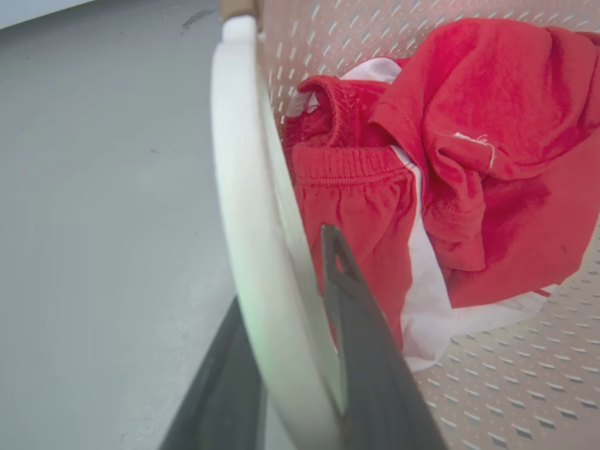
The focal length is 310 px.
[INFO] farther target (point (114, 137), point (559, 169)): point (114, 137)
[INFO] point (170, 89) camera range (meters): 0.340
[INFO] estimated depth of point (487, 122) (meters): 0.187
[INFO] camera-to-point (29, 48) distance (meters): 0.330
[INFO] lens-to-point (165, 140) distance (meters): 0.331
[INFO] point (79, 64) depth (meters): 0.334
